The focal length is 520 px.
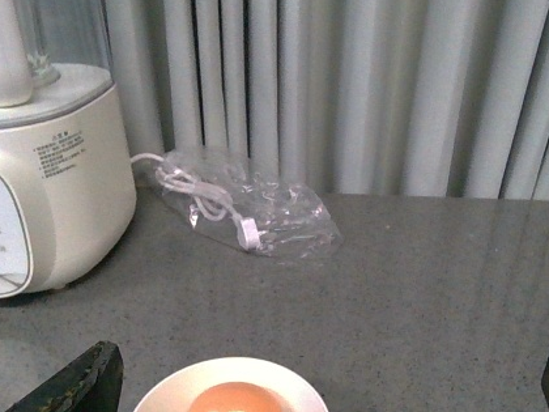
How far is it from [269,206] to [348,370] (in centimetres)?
21.7

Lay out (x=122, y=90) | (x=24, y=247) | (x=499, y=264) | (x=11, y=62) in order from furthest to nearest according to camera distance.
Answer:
(x=122, y=90) → (x=499, y=264) → (x=24, y=247) → (x=11, y=62)

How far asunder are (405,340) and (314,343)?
0.077 m

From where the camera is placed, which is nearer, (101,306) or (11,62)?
(11,62)

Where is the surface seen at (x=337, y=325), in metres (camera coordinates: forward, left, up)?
(0.446, -0.055, -0.103)

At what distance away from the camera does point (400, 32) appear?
62.2 cm

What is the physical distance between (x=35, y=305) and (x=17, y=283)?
0.044 metres

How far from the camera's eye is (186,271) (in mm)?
520

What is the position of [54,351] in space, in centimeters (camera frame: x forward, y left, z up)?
(41.6, 17.9, -11.8)

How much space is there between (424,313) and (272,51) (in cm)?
33.5

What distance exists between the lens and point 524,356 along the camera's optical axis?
0.410 metres

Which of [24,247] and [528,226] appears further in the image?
[528,226]

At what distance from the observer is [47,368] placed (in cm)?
39.8

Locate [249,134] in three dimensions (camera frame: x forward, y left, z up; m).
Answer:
(0.678, 0.033, 0.091)

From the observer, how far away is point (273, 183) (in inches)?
24.09

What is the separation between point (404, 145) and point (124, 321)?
1.401 ft

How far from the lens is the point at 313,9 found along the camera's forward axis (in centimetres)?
59.4

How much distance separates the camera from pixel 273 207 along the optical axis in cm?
55.8

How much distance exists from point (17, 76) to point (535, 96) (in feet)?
1.809

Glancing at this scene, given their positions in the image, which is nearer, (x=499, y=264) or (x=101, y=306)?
(x=101, y=306)

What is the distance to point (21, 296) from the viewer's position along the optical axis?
0.481 metres

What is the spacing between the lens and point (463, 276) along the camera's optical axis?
516 millimetres

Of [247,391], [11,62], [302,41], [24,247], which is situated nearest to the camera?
[247,391]
